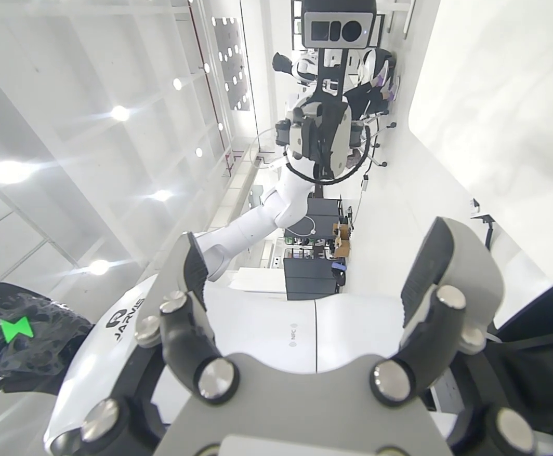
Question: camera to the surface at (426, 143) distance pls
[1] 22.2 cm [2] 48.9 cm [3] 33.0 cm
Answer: [2]

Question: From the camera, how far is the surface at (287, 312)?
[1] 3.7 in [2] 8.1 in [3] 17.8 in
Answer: [3]

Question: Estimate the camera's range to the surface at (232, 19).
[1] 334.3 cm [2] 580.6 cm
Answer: [2]

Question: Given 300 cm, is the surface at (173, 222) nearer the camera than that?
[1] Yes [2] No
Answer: [2]

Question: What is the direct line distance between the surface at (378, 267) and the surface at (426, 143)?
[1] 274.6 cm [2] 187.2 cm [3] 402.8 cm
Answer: [1]

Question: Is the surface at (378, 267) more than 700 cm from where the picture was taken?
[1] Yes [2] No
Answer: [2]

